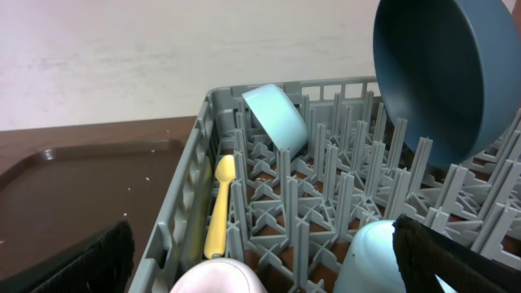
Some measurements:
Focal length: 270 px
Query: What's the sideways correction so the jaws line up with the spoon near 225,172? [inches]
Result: 2 in to the left
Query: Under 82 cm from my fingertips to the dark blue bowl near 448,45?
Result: Yes
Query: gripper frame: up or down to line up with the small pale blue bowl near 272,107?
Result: Down
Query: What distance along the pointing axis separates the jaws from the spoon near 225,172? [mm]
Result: About 246 mm
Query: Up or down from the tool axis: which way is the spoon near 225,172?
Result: Down
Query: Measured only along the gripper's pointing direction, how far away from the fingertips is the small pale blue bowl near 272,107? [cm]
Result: About 27 cm
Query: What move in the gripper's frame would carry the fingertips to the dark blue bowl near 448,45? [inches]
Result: 8 in to the right, 2 in up and 10 in forward
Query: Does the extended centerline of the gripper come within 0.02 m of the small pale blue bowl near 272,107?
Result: No
